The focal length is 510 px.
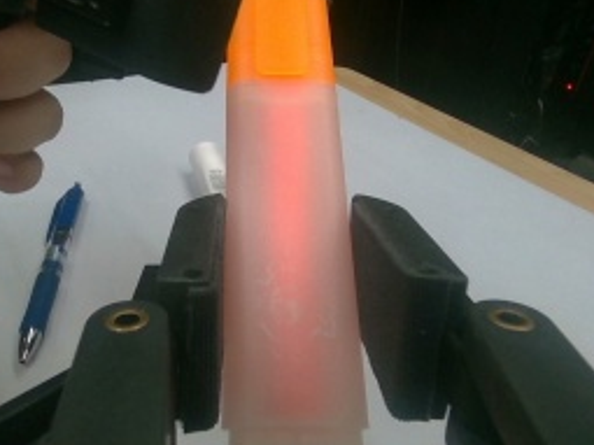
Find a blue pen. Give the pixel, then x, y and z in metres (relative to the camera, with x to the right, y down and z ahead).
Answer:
[50,273], at (-0.129, 0.027, 0.251)

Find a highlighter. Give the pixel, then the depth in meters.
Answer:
(294, 264), 0.086 meters

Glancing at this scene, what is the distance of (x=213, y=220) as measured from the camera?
0.084 meters

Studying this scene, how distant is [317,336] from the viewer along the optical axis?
83 millimetres

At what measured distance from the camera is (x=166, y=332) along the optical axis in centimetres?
6.2

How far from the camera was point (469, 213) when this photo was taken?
38.3cm

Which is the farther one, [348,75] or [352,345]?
[348,75]

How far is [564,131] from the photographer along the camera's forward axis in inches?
77.95

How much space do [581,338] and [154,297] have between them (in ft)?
0.922

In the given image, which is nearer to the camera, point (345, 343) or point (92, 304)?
point (345, 343)

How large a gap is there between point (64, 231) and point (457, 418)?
26.2 cm

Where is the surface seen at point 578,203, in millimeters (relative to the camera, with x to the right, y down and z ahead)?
(233, -16, 453)

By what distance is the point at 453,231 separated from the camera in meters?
0.358

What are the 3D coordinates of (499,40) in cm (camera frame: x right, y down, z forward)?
(53.7, -48.9, 141.3)

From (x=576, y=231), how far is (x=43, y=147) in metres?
0.397

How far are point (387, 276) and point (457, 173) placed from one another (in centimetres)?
37.9

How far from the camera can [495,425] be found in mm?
65

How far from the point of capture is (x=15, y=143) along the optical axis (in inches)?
6.34
